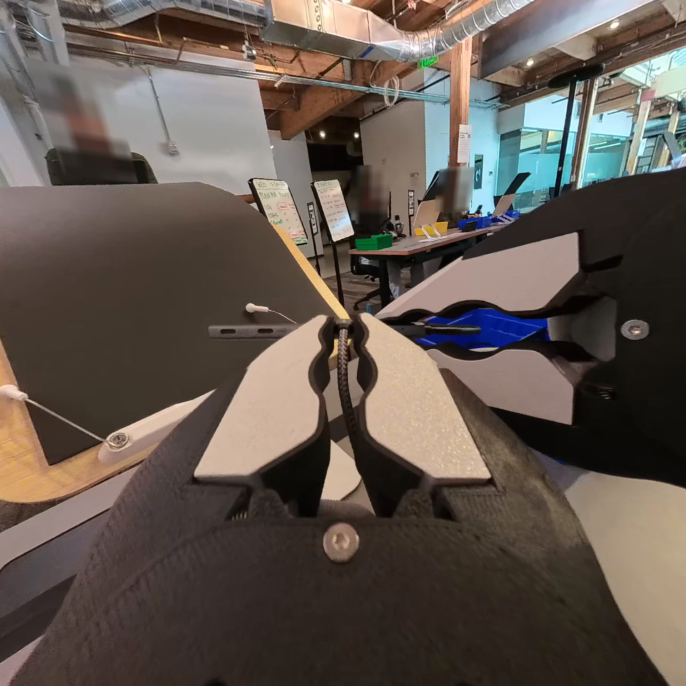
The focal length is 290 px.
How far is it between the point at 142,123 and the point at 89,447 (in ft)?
15.30

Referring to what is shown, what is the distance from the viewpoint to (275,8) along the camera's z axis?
245.3cm

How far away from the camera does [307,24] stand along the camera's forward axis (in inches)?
103.72

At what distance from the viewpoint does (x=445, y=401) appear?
8.2 cm

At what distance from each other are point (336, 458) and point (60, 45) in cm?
359.8

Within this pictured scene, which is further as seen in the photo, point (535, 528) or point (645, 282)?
point (645, 282)

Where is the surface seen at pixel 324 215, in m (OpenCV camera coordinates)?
(-0.102, -0.693, 1.570)

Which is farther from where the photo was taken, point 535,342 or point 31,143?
point 31,143

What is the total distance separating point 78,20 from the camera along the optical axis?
223.0 cm

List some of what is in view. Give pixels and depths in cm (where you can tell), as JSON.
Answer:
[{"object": "blue bin", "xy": [493, 326], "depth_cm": 57.5}, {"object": "braided usb-c cable", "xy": [345, 378]}]

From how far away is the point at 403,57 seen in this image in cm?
341.9

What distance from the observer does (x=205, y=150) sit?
3.80 metres

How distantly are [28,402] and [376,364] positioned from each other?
269mm

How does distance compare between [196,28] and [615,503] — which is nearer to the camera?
[615,503]

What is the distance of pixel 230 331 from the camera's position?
0.16 metres

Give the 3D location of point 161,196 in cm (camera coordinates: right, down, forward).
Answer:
(-25.5, -20.6, 40.5)

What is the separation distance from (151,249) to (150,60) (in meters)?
4.45

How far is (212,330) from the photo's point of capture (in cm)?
16.0
